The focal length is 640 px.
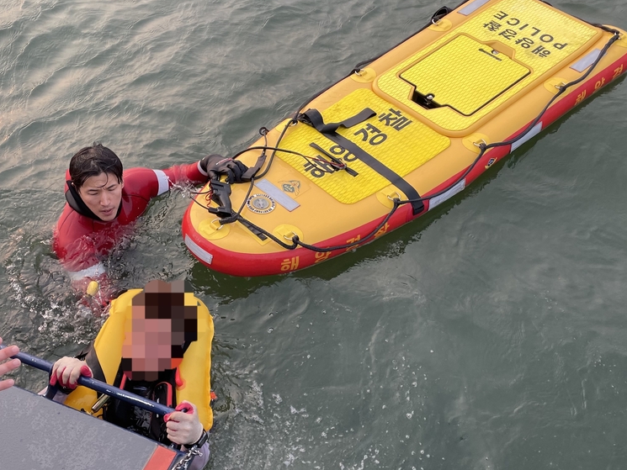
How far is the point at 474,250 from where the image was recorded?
17.6 feet

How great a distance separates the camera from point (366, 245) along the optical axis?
5.18 meters

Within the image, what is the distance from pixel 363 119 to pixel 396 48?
110 centimetres

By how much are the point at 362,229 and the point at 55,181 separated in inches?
108

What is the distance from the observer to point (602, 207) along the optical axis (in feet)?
18.9

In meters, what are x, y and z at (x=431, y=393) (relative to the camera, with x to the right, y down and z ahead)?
(0.80, 1.09, 4.43)

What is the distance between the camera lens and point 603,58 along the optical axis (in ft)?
20.7

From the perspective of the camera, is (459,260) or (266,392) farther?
(459,260)

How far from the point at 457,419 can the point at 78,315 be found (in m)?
2.77

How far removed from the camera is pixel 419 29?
7.21 meters

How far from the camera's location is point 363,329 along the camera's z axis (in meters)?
4.76

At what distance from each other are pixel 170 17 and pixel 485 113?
371 centimetres

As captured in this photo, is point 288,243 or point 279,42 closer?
point 288,243

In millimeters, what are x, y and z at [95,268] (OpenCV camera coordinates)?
(-1543, 236, 4386)

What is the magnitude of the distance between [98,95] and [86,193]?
8.83 ft

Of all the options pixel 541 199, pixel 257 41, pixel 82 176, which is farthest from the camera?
pixel 257 41

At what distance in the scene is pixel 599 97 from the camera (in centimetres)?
661

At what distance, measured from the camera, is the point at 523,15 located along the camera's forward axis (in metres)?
6.60

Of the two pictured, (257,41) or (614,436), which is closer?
(614,436)

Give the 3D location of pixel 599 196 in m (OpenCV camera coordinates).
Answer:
(2.43, -0.31, 5.84)

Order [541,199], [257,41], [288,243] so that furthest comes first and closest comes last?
[257,41] > [541,199] > [288,243]

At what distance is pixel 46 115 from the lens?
20.3 feet

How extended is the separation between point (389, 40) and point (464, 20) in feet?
2.95
